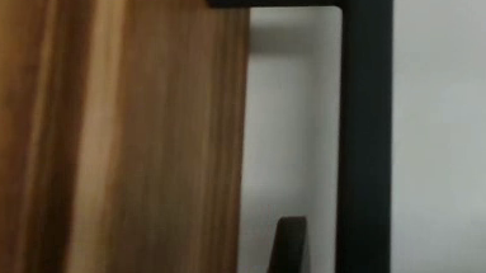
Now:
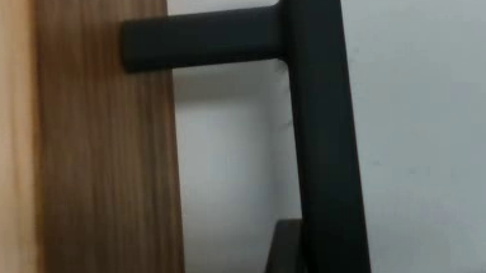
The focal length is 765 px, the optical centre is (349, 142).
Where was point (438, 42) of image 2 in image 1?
out of view
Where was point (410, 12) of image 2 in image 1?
out of view
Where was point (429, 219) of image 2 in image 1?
out of view
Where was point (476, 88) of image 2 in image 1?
out of view
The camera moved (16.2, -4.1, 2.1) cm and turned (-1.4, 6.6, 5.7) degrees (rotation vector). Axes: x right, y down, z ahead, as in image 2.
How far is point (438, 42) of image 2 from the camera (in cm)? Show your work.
Match in image 1: out of view, so can't triangulate
Depth by eye ≈ 24.9 cm
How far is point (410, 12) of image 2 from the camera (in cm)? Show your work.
Match in image 1: out of view, so can't triangulate
Depth by eye ≈ 25.2 cm
